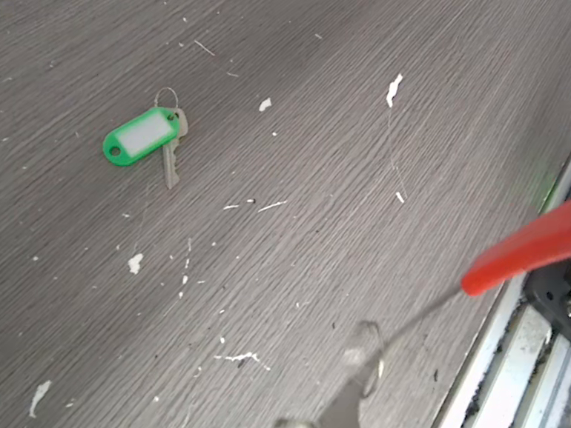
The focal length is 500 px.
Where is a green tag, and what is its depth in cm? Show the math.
Position in the image: (151, 130)
Edges: (105, 157), (178, 115)
Apparent span = sqrt((178 - 105)^2 + (157 - 115)^2) = 84 px
Real span: about 5.0 cm
Distance = focal length * real span / apparent span = 500 * 5.0 / 84 = 29.8 cm
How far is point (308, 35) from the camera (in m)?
0.39
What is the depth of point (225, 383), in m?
0.27
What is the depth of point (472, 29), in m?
0.46
